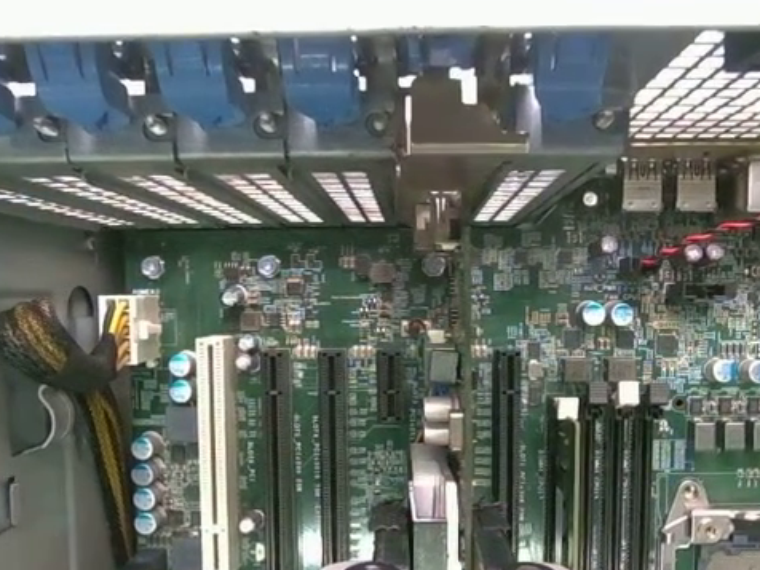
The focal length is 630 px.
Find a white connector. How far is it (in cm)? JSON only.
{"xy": [216, 348], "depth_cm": 21.3}
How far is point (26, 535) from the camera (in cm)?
18.1
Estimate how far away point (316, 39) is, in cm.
9.7
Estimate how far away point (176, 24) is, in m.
0.073
